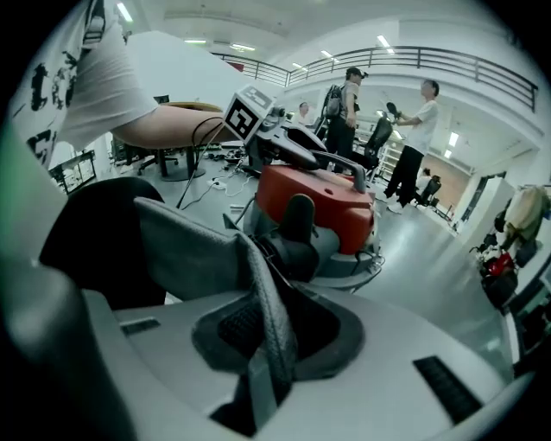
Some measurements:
[INFO] the point at (x=250, y=104) ↔ the point at (x=228, y=196) distance (meters): 0.95
[INFO] distance from camera to the point at (x=178, y=164) (meters): 1.75
[INFO] the point at (x=250, y=104) vs the point at (x=341, y=131) nearer: point at (x=250, y=104)
[INFO] the point at (x=341, y=131) / the point at (x=178, y=164) distance (meters): 2.43
